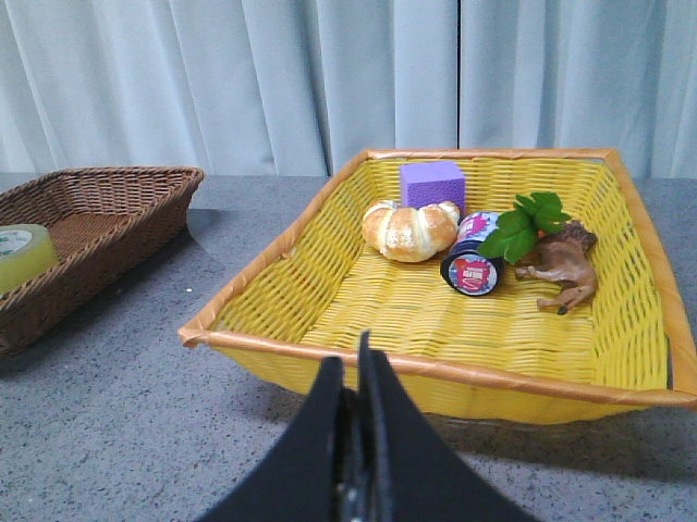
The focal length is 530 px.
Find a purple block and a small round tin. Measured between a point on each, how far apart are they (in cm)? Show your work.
Purple block: pixel (433, 182), depth ≈ 52.9 cm
Small round tin: pixel (471, 272), depth ≈ 45.3 cm
Difference across the image ≈ 8.8 cm
Depth difference = 52.9 − 45.3 = 7.6 cm
Straight-line distance = √(difference across the image² + depth difference²) = √(8.8² + 7.6²) = 11.6 cm
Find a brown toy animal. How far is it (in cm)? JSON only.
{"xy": [560, 268], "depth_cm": 44.3}
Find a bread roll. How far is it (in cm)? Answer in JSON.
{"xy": [412, 230], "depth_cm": 49.7}
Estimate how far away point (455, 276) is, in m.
0.461
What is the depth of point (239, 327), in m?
0.377
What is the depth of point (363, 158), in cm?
61.5
